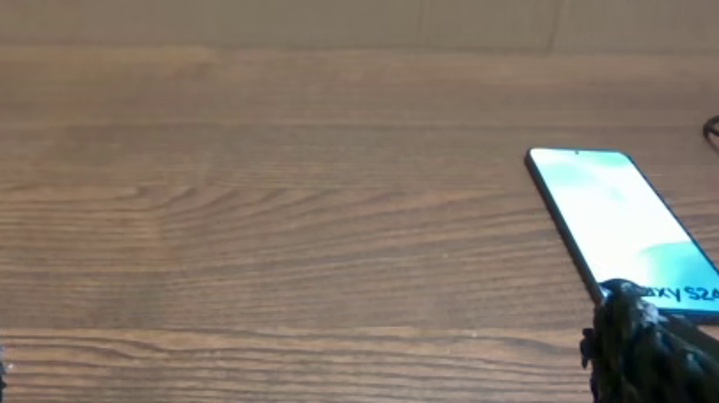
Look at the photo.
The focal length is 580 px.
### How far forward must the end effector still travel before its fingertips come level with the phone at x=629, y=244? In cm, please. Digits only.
21.0

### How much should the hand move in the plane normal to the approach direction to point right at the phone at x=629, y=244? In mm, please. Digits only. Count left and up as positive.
(-214, -147)

